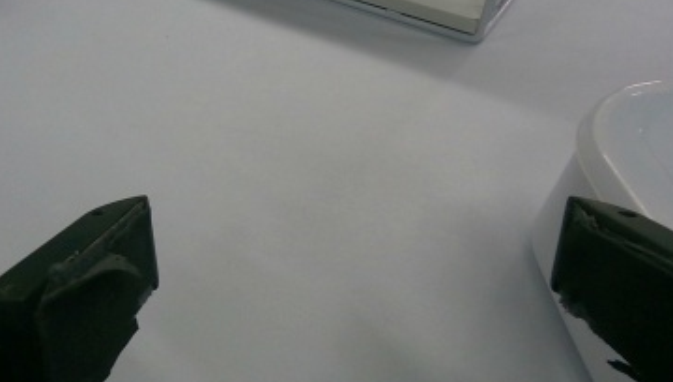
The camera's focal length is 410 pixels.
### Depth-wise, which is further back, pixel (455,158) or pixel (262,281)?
Pixel (455,158) is the more distant one.

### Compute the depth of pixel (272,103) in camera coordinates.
Close to 22.8 cm.

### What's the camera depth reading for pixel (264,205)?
18.6 cm, roughly.

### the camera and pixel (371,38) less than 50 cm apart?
yep

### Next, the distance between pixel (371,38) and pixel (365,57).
Approximately 2.1 cm.

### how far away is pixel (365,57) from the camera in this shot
25.1 cm from the camera.

